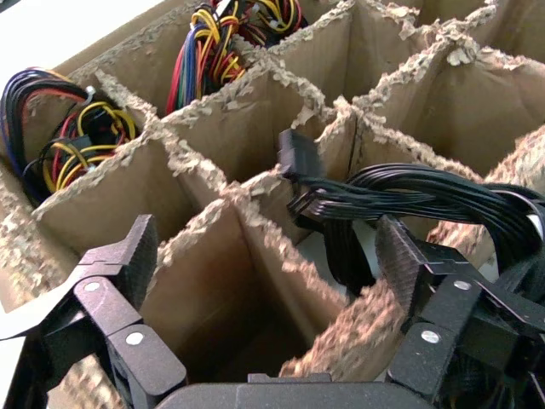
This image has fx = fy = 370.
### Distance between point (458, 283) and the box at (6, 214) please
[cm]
approx 21.4 cm

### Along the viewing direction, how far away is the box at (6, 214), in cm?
The depth is 19.0 cm.

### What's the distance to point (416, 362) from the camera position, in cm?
About 7.6 cm.

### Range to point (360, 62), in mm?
Estimated at 323 mm.

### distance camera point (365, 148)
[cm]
That's 24.3 cm.

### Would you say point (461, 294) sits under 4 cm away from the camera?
no

